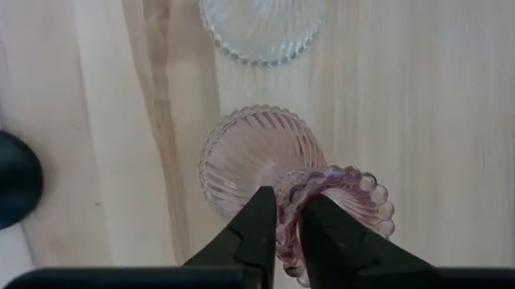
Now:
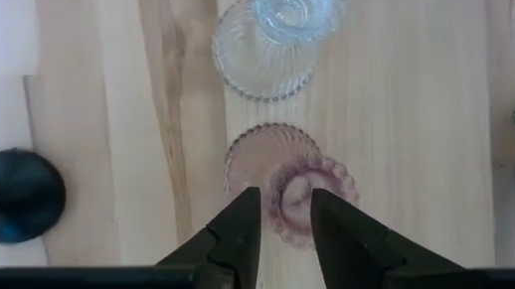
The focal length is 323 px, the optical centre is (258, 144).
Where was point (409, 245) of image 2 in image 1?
on the gripper
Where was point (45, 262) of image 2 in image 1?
[26, 250]
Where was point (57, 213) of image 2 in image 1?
[35, 196]
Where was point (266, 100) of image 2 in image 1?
[265, 65]
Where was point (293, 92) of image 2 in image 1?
[296, 54]
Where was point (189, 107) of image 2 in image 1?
[177, 75]
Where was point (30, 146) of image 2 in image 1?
out of view
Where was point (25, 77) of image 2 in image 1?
out of view
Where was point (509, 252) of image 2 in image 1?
out of view
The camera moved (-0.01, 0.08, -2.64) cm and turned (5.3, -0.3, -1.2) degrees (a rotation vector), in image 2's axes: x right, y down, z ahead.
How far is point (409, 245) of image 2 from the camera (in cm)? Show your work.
Match in image 1: it moves with the camera, so can't triangulate
Depth: about 6.7 cm
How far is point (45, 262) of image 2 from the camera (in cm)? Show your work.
Match in image 1: (26, 250)
Lens distortion: small
Corrected for the turn = (26, 250) rotated by (-5.3, 0.3, 1.2) degrees = (18, 279)
Parallax in x = 18 - 45 = -27 px
Pixels from centre = 18 - 258 = -240 px
Depth = (focal length * move right - pixels from centre * move ahead) / parallax = (323 * (-0.01) - (-240) * (-2.64)) / (-27) = (-3.23 - 633.6) / (-27) = -636.83 / (-27) = 23.6 cm
